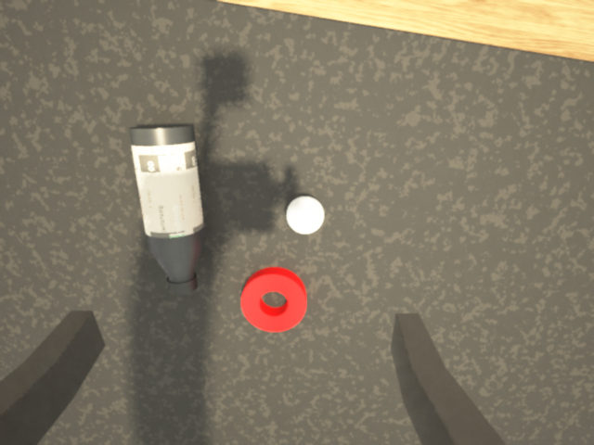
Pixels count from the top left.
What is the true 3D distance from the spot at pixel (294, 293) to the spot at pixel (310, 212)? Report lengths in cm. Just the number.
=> 10.0
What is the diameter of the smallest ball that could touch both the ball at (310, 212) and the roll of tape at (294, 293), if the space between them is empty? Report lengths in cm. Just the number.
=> 5.4
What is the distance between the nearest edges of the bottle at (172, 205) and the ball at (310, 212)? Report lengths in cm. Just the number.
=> 8.5
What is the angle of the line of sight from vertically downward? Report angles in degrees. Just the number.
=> 18
